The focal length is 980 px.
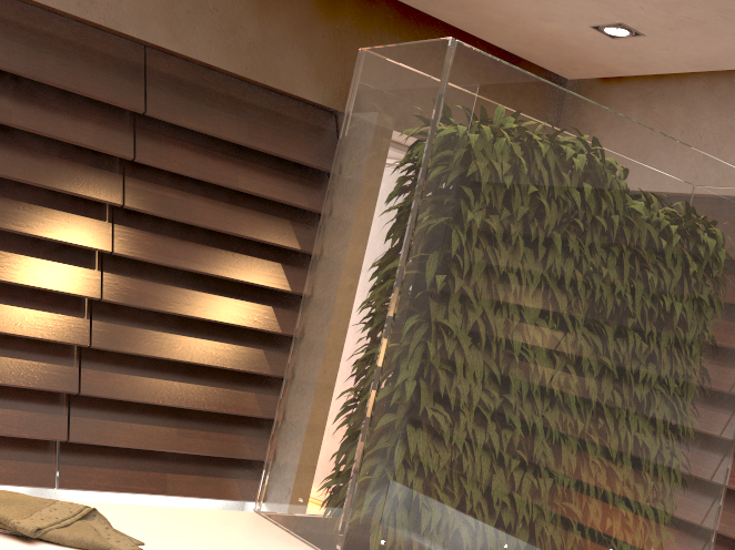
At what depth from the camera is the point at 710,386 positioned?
116 inches

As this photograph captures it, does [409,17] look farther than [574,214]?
Yes

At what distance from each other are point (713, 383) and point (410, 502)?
1156 mm

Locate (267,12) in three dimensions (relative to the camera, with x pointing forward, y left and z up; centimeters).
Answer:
(422, 43, 113)

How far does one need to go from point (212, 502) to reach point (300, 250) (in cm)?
122

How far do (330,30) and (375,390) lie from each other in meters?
2.60

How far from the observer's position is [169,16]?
3953 millimetres

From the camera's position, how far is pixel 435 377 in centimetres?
230

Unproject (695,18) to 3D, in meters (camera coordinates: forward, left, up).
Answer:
(3.74, -1.24, 0.97)

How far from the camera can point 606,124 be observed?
2552mm

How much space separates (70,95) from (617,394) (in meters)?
2.35

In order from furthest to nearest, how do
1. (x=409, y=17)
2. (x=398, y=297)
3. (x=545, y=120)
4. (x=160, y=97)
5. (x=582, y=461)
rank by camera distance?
1. (x=409, y=17)
2. (x=160, y=97)
3. (x=582, y=461)
4. (x=545, y=120)
5. (x=398, y=297)

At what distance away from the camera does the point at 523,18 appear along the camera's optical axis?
419 cm

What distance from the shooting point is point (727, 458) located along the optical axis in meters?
3.05

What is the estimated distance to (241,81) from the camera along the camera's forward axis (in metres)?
4.27

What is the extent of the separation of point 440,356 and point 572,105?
721mm

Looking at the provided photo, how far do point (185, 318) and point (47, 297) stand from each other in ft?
2.01

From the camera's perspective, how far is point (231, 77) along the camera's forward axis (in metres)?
4.24

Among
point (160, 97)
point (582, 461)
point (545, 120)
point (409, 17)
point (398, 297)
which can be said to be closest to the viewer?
point (398, 297)

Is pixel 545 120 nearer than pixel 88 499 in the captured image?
Yes

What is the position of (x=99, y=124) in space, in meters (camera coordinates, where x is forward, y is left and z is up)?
(3.81, 1.05, 0.59)

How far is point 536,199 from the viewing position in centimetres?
243

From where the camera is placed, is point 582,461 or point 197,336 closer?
point 582,461
